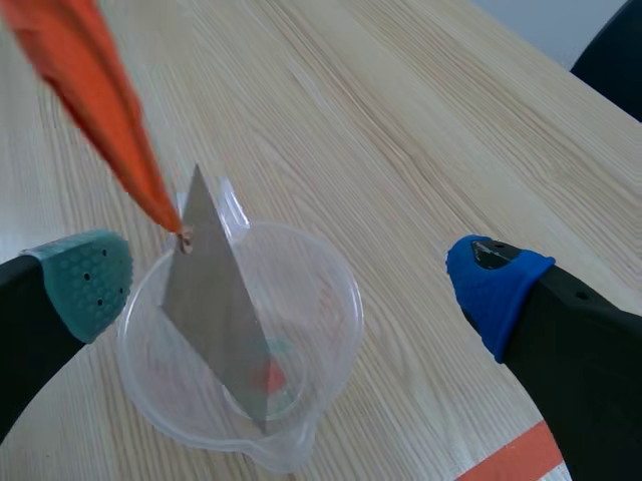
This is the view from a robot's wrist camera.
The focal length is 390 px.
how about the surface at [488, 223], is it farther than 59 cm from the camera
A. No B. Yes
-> A.
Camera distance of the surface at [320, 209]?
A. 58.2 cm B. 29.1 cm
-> B.
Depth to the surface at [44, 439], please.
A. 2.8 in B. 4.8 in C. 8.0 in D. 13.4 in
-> C.
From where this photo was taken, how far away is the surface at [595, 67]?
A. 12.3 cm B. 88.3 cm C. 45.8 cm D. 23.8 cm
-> C.
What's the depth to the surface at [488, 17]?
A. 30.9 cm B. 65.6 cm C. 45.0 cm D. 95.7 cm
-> C.
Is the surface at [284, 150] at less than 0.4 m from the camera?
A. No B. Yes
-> B.
